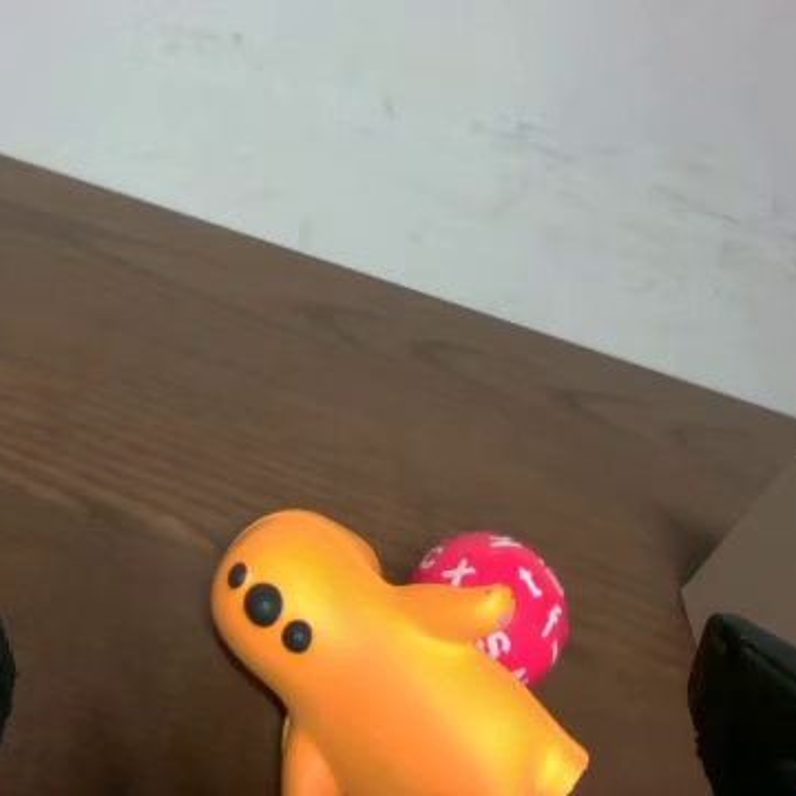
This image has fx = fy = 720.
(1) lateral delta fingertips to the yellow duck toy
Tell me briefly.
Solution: For the yellow duck toy: 0.9 in to the right.
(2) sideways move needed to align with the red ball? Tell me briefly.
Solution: Just about 2.1 in to the right.
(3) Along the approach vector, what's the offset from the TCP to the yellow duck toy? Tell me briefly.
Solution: 3.2 in.
